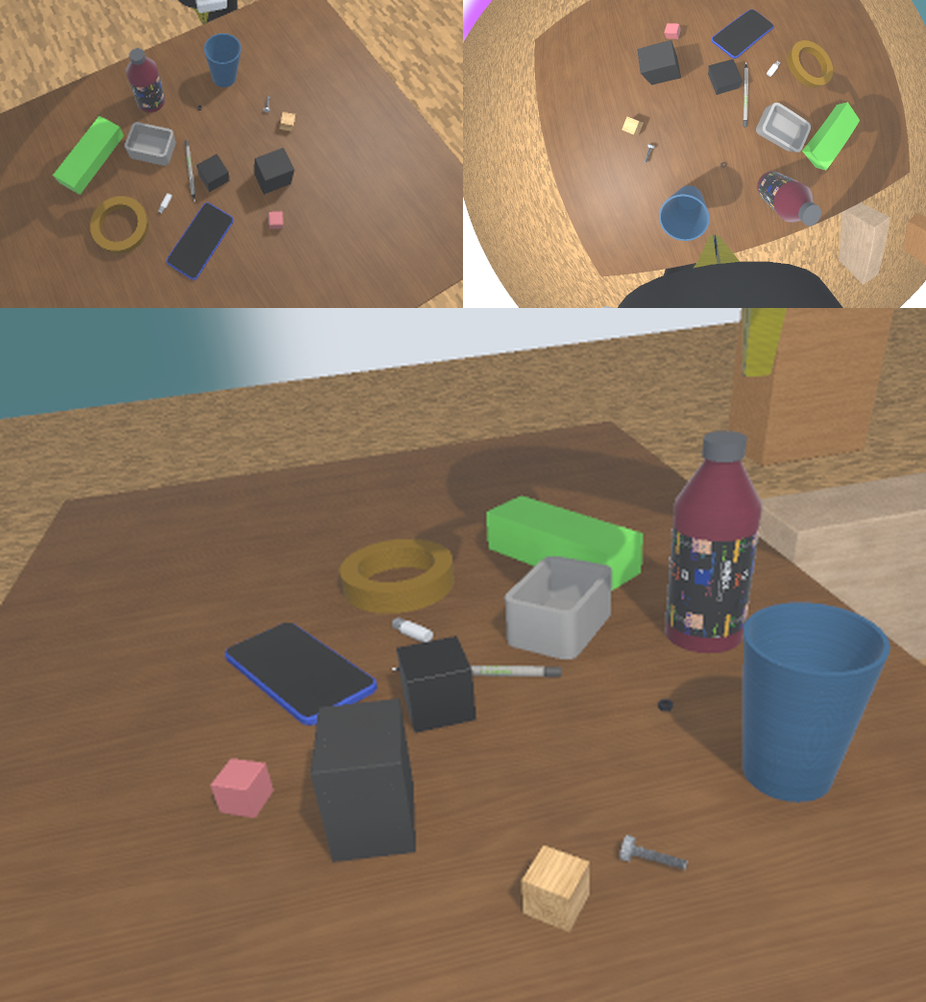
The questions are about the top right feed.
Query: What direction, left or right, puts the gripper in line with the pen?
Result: right
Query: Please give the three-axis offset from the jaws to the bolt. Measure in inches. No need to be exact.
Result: left by 4 inches; up by 2 inches; forward by 9 inches
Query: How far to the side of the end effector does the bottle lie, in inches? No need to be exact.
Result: right by 5 inches
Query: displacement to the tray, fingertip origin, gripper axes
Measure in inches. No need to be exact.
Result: right by 6 inches; up by 4 inches; forward by 9 inches
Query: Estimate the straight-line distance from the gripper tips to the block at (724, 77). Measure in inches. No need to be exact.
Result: 11 inches
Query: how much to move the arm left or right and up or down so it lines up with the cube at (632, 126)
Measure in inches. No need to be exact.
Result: left by 6 inches; up by 4 inches
